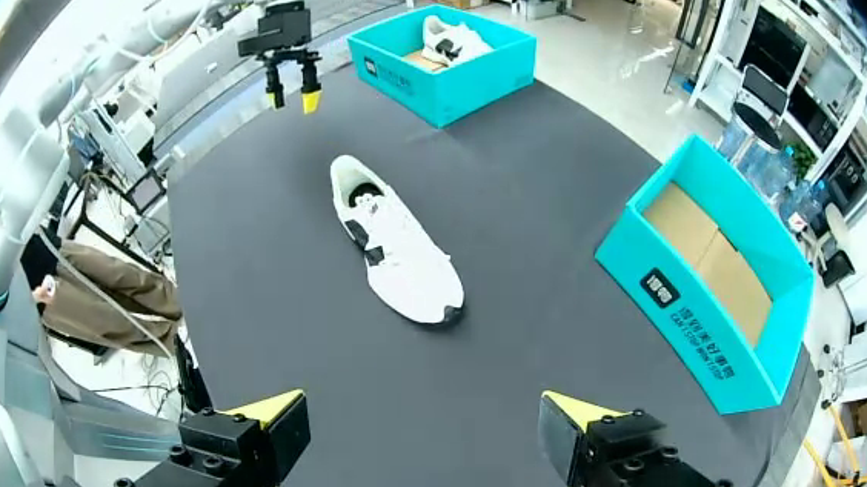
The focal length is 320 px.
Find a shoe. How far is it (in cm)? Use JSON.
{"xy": [412, 277], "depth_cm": 43.0}
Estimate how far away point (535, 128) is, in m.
0.59
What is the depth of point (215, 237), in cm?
59.5
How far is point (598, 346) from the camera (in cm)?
41.1
